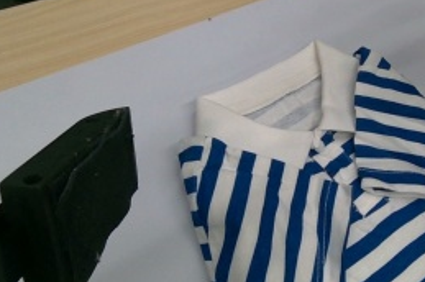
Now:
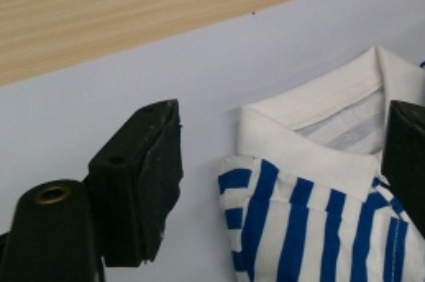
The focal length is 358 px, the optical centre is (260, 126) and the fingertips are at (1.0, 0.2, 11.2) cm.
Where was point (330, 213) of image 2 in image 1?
[271, 178]
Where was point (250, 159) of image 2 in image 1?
[202, 138]
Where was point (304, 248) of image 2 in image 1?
[247, 204]
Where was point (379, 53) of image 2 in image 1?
[318, 47]
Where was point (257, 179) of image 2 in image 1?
[208, 154]
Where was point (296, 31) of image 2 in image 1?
[247, 32]
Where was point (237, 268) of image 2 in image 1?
[195, 224]
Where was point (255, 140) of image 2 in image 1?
[208, 123]
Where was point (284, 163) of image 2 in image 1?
[232, 140]
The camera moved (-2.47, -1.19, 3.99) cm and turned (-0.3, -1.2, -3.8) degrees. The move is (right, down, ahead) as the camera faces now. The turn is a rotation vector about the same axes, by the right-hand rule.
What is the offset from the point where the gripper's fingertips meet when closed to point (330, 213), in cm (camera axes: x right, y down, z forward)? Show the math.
Same point in image 1: (271, 178)
Lens distortion: small
With the camera's turn undone = (271, 178) rotated by (0.3, 1.2, 3.8) degrees = (275, 177)
Shift in x = 275 - 330 = -55 px
Pixels from centre = 275 - 260 = 15 px
Depth = (focal length · move right - pixels from centre · move ahead) / shift = (358 · (-2.47) - 15 · 3.99) / (-55) = (-884.26 - 59.85) / (-55) = -944.11 / (-55) = 17.2 cm
Right of the camera = (x - centre x) · depth / focal length = (330 - 260) · 17.2 / 358 = 3.4 cm
Down from the camera = (y - centre y) · depth / focal length = (213 - 126) · 17.2 / 358 = 4.2 cm
Offset = (right, down, depth) - fingertips = (3.4, 4.2, 17.2) - (1.0, 0.2, 11.2) = (2.4, 4.0, 6.0) cm
If I closed now, would that point be between the fingertips? no
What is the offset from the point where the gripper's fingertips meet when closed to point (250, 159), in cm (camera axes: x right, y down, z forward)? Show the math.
Same point in image 1: (202, 138)
Lens distortion: small
With the camera's turn undone = (202, 138) rotated by (0.3, 1.2, 3.8) degrees = (209, 132)
Shift in x = 209 - 250 = -41 px
Pixels from centre = 209 - 260 = -51 px
Depth = (focal length · move right - pixels from centre · move ahead) / shift = (358 · (-2.47) - (-51) · 3.99) / (-41) = (-884.26 - (-203.49)) / (-41) = -680.77 / (-41) = 16.6 cm
Right of the camera = (x - centre x) · depth / focal length = (250 - 260) · 16.6 / 358 = -0.5 cm
Down from the camera = (y - centre y) · depth / focal length = (159 - 126) · 16.6 / 358 = 1.5 cm
Offset = (right, down, depth) - fingertips = (-0.5, 1.5, 16.6) - (1.0, 0.2, 11.2) = (-1.5, 1.3, 5.4) cm
If I closed now, would that point be between the fingertips? no
